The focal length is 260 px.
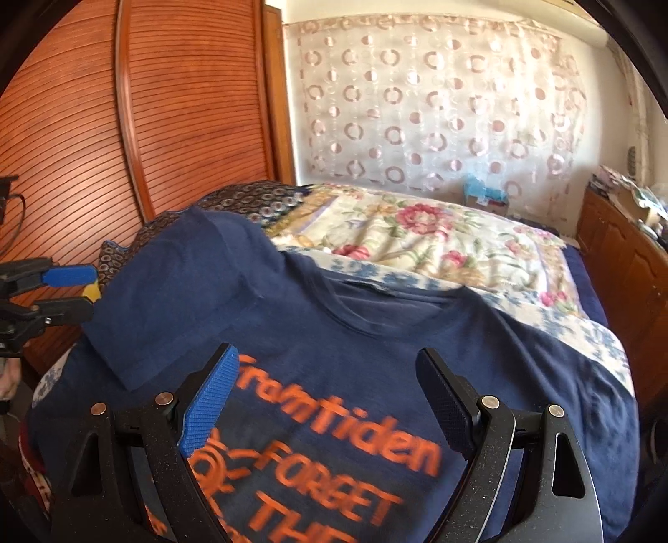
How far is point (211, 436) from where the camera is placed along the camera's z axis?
0.494 feet

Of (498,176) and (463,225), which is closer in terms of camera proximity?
(463,225)

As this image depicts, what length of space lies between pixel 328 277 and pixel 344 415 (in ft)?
0.54

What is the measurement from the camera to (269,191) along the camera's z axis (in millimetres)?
341

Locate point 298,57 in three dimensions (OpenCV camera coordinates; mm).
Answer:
(-234, -1804, 1535)

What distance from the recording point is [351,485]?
12.4cm

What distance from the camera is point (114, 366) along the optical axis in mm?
188

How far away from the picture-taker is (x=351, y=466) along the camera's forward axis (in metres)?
0.14

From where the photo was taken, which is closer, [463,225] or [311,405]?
[311,405]

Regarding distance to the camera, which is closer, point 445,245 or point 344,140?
point 445,245

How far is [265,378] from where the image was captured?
0.642 ft

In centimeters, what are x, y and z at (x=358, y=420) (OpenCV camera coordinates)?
(2.3, 10.3, 16.3)

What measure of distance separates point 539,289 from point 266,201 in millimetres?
836

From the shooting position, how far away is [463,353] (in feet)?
0.65

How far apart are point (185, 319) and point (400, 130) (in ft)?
6.23

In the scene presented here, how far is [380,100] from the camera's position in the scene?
1534mm

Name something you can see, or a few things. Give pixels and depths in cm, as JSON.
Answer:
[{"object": "louvred wooden door", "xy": [167, 105], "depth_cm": 60.4}, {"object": "navy T-shirt", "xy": [376, 347], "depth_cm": 21.6}]

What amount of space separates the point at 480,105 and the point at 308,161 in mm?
1499
